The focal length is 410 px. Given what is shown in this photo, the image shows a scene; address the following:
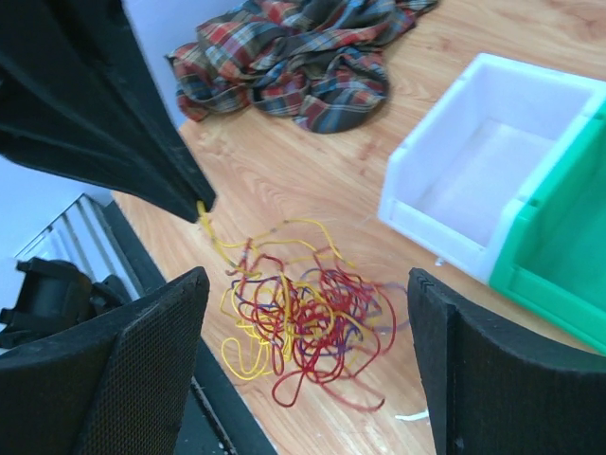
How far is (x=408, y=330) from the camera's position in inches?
14.16

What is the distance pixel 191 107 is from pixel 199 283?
526mm

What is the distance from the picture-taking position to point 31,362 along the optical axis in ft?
0.212

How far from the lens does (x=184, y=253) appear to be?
0.527 metres

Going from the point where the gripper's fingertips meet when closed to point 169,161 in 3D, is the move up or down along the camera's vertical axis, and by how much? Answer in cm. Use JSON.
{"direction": "up", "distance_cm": 4.4}

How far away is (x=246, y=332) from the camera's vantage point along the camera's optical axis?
0.430 meters

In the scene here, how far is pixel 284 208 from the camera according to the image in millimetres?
492

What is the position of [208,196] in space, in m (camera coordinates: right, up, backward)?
(-0.039, 0.013, -0.174)

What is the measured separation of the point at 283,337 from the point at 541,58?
0.418m

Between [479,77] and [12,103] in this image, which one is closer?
[12,103]

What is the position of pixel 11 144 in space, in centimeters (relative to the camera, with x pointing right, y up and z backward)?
(-11.0, 3.1, -15.8)

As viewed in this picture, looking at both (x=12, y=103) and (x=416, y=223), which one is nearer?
(x=12, y=103)

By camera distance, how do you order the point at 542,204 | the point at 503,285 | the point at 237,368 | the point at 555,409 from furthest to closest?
the point at 237,368, the point at 503,285, the point at 542,204, the point at 555,409

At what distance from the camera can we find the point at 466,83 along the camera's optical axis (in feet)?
1.207

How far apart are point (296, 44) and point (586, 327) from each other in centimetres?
44.5

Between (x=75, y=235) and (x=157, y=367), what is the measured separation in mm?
625

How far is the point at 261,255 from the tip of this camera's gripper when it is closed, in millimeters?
327

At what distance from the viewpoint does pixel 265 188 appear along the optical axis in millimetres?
523

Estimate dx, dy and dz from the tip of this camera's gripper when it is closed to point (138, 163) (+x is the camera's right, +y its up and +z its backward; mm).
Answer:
(-63, 42, -4)

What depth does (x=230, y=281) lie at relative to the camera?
47.3 cm

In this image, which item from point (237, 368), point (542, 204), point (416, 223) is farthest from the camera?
point (237, 368)

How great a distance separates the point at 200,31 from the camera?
0.575 metres

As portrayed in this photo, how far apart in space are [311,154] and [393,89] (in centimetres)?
13.4

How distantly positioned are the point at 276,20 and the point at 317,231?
1.060 ft

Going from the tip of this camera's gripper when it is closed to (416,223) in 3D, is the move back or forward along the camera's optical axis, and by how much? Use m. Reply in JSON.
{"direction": "forward", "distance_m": 0.213}

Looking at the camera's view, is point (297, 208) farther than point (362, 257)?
Yes

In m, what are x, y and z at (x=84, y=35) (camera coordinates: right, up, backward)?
(-0.066, 0.058, -0.125)
